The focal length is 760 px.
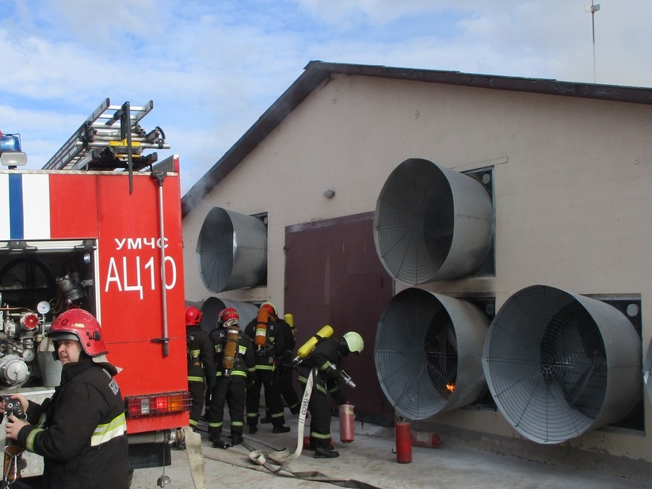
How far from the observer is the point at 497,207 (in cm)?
862

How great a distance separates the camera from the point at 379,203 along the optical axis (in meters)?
8.93

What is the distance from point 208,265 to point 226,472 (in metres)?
6.22

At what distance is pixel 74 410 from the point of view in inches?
131

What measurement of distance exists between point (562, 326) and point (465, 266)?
1323mm

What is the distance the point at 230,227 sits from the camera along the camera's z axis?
12753 millimetres

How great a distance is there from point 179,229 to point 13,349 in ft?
5.06

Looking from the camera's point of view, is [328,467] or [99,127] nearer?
[99,127]

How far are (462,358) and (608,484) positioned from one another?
1874 millimetres

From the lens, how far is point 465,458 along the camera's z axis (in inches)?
323

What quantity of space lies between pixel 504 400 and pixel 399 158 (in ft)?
12.3

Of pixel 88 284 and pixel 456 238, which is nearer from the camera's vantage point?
pixel 88 284

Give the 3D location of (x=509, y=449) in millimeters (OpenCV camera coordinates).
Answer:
(1972, 2215, 8217)

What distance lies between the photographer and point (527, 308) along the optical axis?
7637mm

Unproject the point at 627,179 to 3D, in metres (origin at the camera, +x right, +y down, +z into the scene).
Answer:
(2.85, -0.61, 7.27)

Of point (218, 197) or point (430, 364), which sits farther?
point (218, 197)

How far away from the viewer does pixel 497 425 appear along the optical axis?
8.34m

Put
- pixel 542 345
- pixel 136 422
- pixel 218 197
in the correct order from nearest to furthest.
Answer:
pixel 136 422 → pixel 542 345 → pixel 218 197

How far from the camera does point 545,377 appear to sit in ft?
24.7

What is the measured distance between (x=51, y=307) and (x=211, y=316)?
22.5 ft

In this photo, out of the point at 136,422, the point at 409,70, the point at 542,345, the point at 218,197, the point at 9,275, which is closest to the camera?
the point at 136,422

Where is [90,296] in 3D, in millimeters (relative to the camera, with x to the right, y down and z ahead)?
(-1825, 399, 5788)

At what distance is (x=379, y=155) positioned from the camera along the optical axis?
10.4 metres
